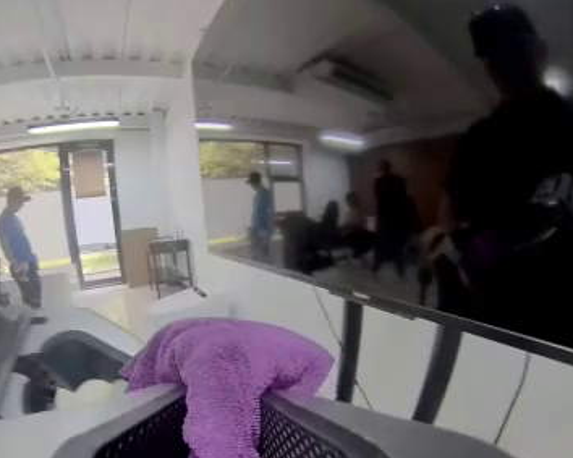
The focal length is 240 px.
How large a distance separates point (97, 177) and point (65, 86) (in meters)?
1.698

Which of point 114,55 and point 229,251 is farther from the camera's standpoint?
point 114,55

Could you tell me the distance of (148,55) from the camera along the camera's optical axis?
7.150 ft

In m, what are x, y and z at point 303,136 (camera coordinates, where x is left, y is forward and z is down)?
(-0.030, 0.387, -0.145)

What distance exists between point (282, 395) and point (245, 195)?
1.671 ft

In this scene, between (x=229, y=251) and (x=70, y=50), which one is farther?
(x=70, y=50)

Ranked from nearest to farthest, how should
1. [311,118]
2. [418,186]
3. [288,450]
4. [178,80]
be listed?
[288,450] < [418,186] < [311,118] < [178,80]

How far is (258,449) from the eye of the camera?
0.239 ft

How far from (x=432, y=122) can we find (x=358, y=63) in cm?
12.4

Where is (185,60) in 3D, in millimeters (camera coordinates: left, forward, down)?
(1098, 2508, -2072)

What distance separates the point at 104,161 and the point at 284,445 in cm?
461.5

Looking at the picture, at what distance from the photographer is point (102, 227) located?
132.05 inches

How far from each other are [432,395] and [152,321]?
1816 millimetres

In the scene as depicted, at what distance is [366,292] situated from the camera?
0.314 meters

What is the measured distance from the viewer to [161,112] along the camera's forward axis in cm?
359.2

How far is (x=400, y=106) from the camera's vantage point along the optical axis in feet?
0.850

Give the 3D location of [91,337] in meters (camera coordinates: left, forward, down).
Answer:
(0.115, 0.107, 0.065)

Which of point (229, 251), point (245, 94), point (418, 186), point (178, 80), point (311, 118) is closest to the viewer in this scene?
point (418, 186)

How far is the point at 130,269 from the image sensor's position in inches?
130.87

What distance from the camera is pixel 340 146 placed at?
1.092 ft

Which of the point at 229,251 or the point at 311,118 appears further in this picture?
the point at 229,251

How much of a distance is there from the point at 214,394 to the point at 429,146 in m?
0.279

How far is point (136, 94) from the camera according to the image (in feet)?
9.576
